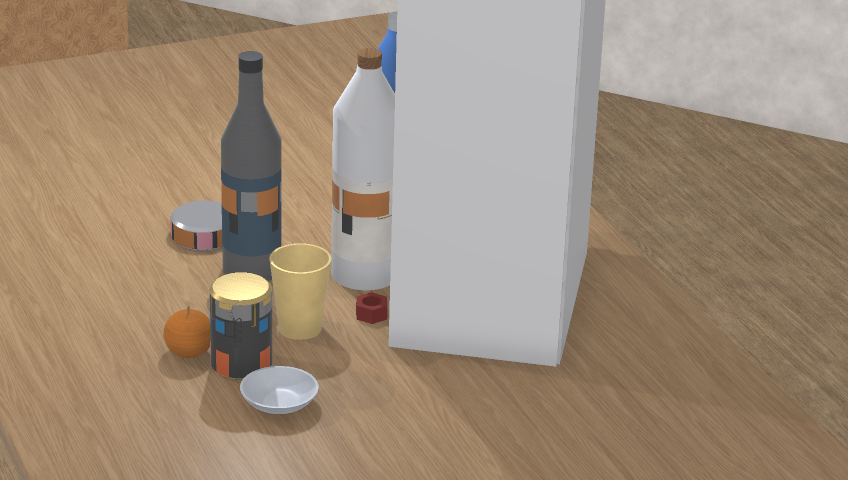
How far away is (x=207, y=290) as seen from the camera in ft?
9.43

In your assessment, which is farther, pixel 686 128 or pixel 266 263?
pixel 686 128

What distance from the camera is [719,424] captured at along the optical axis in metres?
2.64

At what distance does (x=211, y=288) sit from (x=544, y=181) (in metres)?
0.41

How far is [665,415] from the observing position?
8.696 feet

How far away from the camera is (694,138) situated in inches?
202.31

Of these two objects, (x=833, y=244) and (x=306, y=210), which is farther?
(x=833, y=244)

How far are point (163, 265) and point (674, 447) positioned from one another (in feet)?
2.42

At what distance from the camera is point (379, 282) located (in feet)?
9.47

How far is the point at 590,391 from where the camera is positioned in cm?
269.2

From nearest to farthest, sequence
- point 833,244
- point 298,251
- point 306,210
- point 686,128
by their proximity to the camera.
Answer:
point 298,251 < point 306,210 < point 833,244 < point 686,128

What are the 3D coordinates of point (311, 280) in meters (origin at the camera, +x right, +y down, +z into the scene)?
(-0.136, 0.049, 2.727)

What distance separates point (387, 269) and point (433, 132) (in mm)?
316

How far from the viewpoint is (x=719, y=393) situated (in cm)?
269.6

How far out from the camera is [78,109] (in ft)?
10.92

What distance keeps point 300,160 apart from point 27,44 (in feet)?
4.33

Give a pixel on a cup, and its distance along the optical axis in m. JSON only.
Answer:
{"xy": [300, 288], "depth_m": 2.730}

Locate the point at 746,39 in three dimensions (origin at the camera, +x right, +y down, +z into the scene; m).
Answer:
(0.732, -0.455, 5.135)
